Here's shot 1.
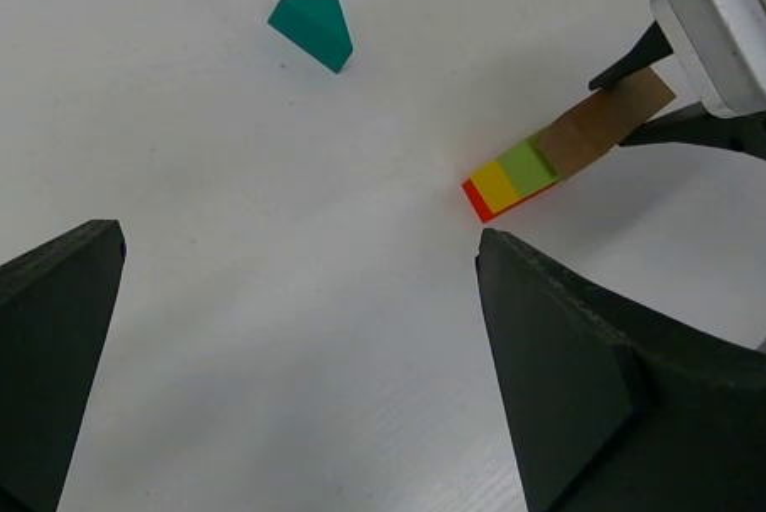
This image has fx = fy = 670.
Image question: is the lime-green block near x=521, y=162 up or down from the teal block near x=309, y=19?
down
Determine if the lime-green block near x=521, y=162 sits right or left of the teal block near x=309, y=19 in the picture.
right
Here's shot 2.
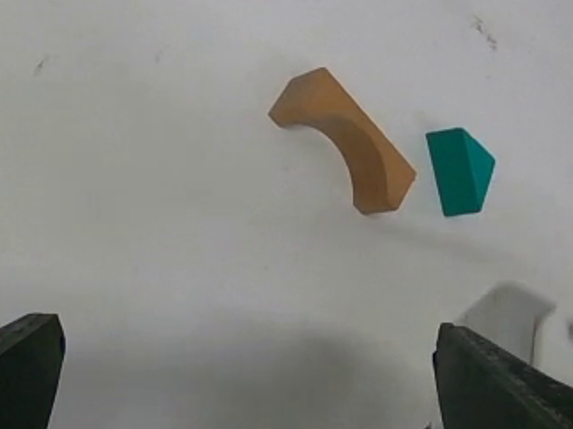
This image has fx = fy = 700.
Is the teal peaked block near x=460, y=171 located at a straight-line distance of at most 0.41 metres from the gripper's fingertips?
yes
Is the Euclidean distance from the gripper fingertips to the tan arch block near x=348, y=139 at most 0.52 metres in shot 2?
yes
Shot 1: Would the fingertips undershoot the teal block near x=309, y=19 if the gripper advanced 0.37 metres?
no
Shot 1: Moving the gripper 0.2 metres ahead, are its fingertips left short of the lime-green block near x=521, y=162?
no
